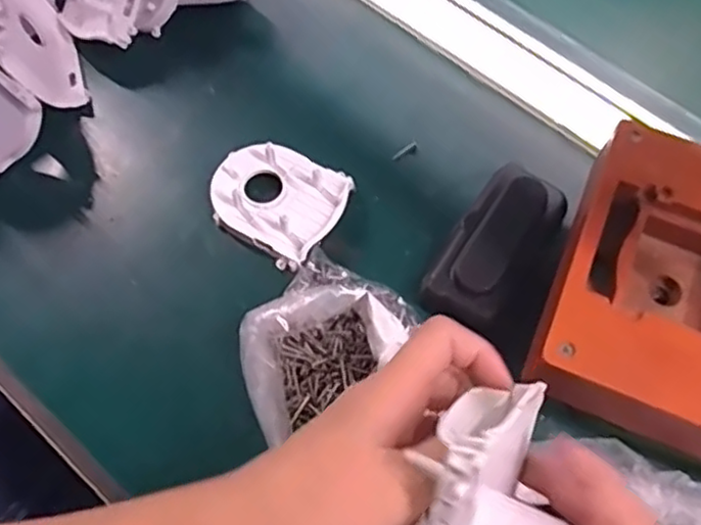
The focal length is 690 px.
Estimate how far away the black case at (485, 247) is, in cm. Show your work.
Edges: (539, 178), (447, 314)
Real span: about 9.7 cm
Span in pixels = sqrt((539 - 447)^2 + (314 - 178)^2) = 164 px
Distance from the camera = focal length * real span / span in pixels = 690 * 9.7 / 164 = 40.8 cm
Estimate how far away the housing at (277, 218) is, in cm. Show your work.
Edges: (226, 156), (328, 233)
Real span: about 7.8 cm
Span in pixels = sqrt((328 - 226)^2 + (233 - 156)^2) = 128 px
Distance from the camera = focal length * real span / span in pixels = 690 * 7.8 / 128 = 42.0 cm
